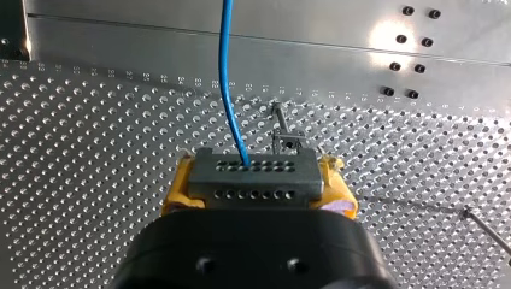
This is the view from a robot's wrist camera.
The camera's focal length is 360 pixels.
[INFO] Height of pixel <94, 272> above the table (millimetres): 0
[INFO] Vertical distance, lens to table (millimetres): 426
